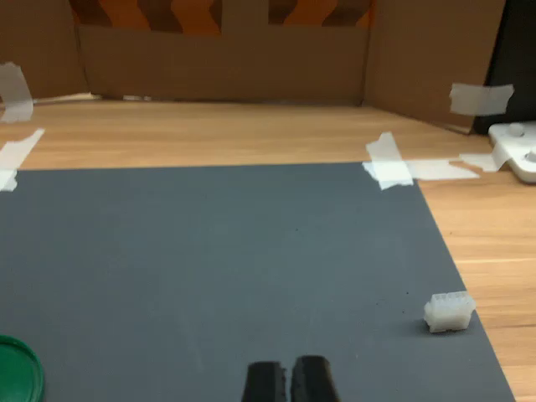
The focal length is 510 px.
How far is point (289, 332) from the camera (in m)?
0.326
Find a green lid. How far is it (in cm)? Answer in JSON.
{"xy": [16, 378], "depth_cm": 29.8}
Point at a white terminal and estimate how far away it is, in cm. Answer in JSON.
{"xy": [447, 311], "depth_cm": 31.7}
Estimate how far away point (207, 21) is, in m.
0.519
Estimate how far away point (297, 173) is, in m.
0.463
